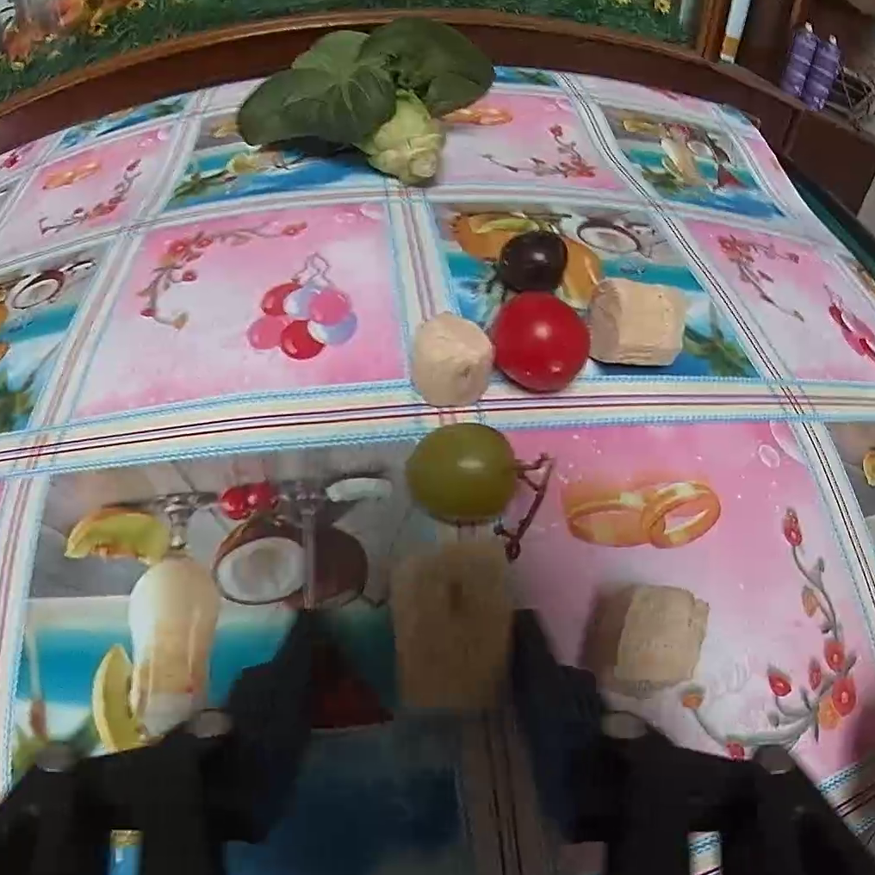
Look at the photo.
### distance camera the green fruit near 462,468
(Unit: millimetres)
That's 127 mm.

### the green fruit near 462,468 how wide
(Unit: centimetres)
Close to 2.7 cm.

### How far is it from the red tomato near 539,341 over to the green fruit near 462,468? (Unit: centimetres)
Roughly 5.0 cm in a straight line.

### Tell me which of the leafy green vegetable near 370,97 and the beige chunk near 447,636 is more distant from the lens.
The leafy green vegetable is further.

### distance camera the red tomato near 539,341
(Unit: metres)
Looks like 0.147 m.

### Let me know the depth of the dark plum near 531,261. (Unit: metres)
Looks like 0.178 m.

